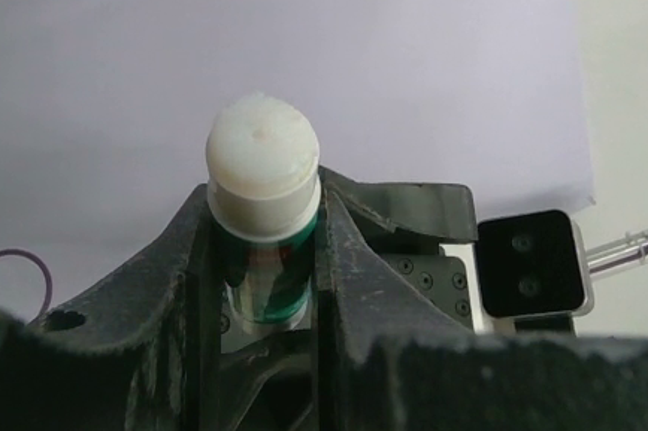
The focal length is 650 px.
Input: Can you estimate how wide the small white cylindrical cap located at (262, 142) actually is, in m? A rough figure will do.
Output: 0.02 meters
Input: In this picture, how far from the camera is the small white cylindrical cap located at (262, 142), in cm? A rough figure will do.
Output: 10 centimeters
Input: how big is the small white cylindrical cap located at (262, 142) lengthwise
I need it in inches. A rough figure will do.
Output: 1 inch
